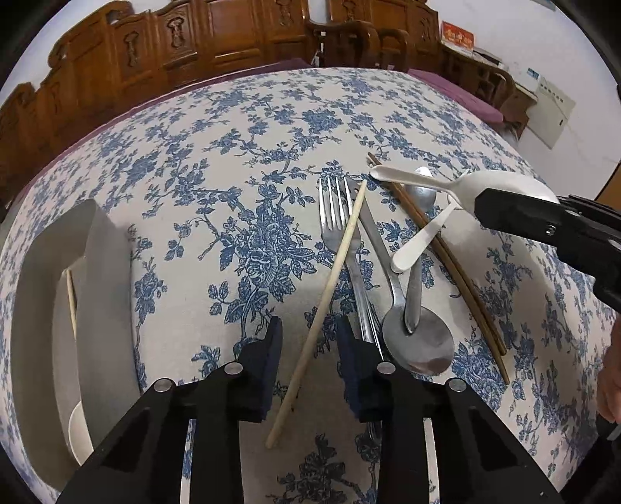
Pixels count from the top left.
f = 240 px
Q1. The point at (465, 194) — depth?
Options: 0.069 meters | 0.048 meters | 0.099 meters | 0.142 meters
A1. 0.099 meters

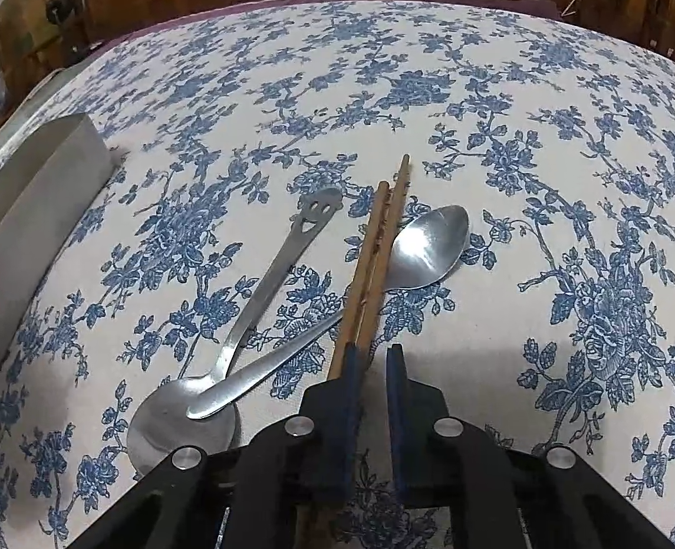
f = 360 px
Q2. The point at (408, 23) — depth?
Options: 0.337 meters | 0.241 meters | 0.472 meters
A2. 0.337 meters

